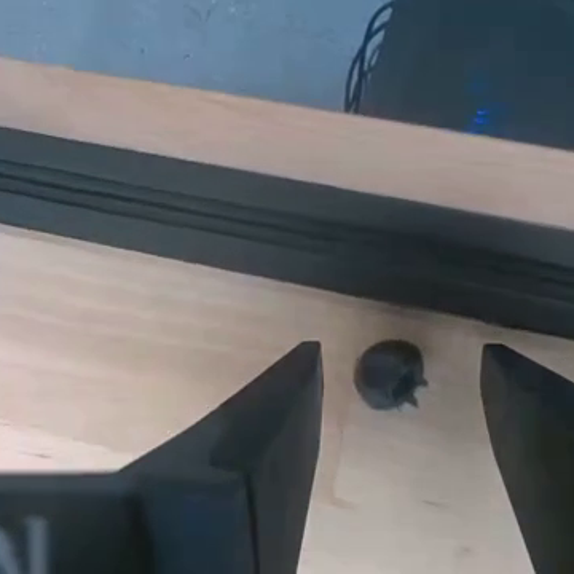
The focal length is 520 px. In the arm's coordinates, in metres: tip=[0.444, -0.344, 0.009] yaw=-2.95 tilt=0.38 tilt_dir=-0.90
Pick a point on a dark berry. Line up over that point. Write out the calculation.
Dark berry: pixel (391, 378)
Where the gripper would land: (410, 371)
Offset right in the image ≈ -0.003 m
Offset up in the image ≈ -0.001 m
Image right, in the arm's axes = (cos(yaw), sin(yaw)) = (cos(-2.95), sin(-2.95)) = (-0.982, -0.190)
Image up, in the arm's axes = (-sin(yaw), cos(yaw)) = (0.190, -0.982)
Move = offset right × image right + offset up × image up = -0.003 × (-0.982, -0.190) + (-0.001) × (0.190, -0.982) = (0.003, 0.002) m
Goal = tip + move = (0.444, -0.344) + (0.003, 0.002) = (0.447, -0.342) m
Length of the move = √(0.003² + 0.002²) = 0.004 m
Lined up already (within 0.02 m)? 0.004 < 0.02, so yes
